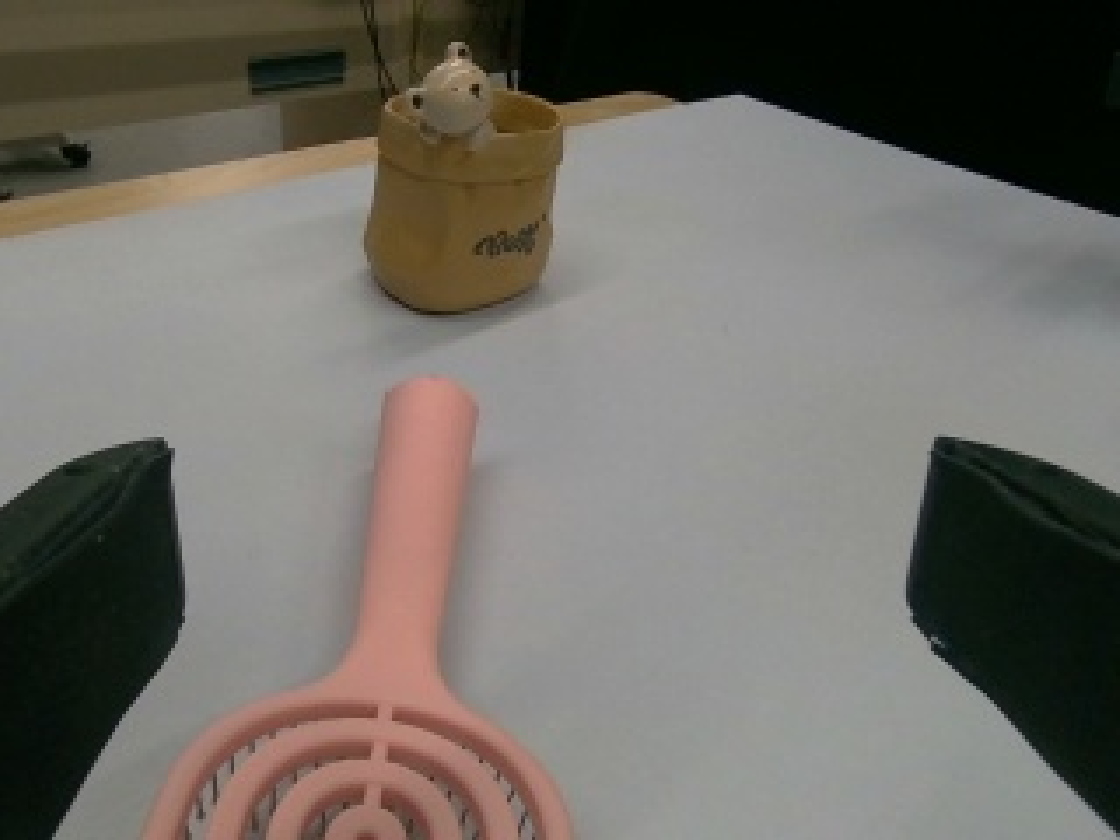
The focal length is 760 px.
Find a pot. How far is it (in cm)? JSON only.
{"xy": [463, 211], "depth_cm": 30.4}
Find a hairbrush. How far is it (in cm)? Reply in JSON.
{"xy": [397, 698], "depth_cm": 16.1}
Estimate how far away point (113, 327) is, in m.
0.309
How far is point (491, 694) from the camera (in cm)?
19.0
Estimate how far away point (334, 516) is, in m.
0.235
